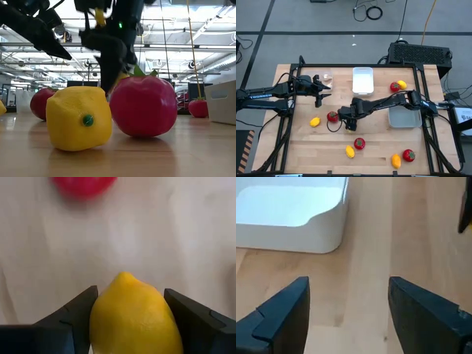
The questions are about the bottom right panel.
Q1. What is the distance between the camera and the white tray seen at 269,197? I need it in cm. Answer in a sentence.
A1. The estimated depth of the white tray seen at 269,197 from the camera is 38.1 centimeters.

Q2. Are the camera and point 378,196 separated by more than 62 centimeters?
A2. No.

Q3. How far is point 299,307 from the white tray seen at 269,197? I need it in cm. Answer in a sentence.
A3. Going straight from point 299,307 to the white tray seen at 269,197 covers 34.2 centimeters.

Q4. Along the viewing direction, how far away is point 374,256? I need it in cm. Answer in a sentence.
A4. The distance between the lens and point 374,256 is 32.0 centimeters.

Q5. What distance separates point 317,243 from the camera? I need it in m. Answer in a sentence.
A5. The distance from the camera to point 317,243 is 0.304 meters.

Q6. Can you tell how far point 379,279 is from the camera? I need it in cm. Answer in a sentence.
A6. Point 379,279 has a depth from the camera of 30.3 centimeters.

